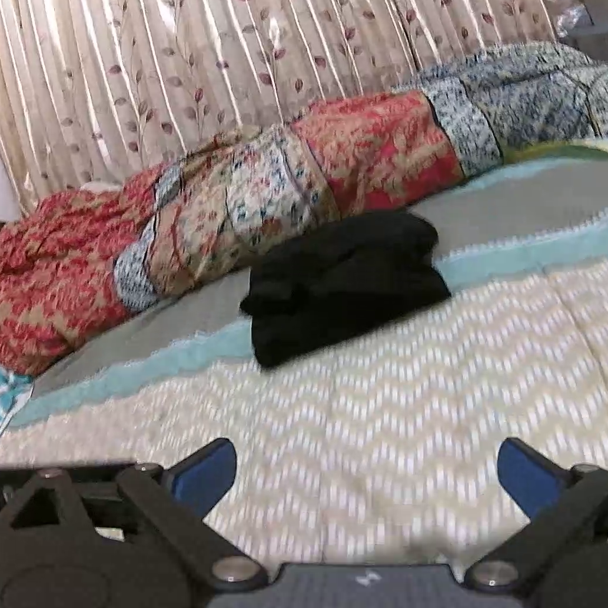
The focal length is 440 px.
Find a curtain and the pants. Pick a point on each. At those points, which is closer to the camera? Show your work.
Curtain: at (210, 60), depth ≈ 104.0 cm
Pants: at (346, 284), depth ≈ 41.9 cm
Depths: 41.9 < 104.0
Closer to the camera: pants
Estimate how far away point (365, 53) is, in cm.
109.4
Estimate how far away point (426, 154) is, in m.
0.651
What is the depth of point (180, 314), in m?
0.662
